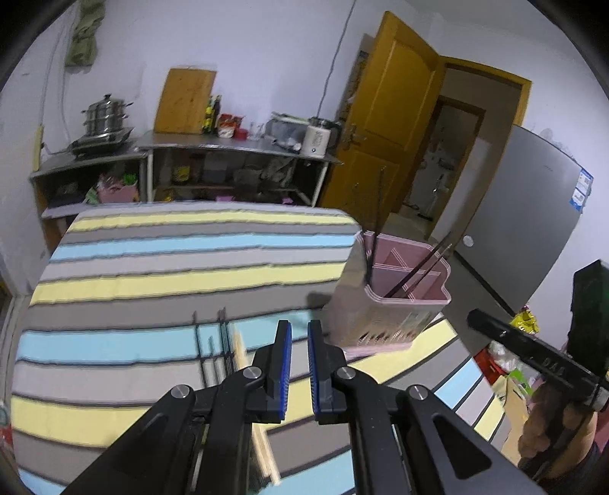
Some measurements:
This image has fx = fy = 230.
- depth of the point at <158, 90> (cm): 92
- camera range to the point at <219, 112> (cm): 120
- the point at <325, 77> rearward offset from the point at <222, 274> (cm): 94
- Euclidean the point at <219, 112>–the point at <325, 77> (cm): 81
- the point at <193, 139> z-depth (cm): 104
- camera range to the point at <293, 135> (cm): 133
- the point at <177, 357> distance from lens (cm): 23
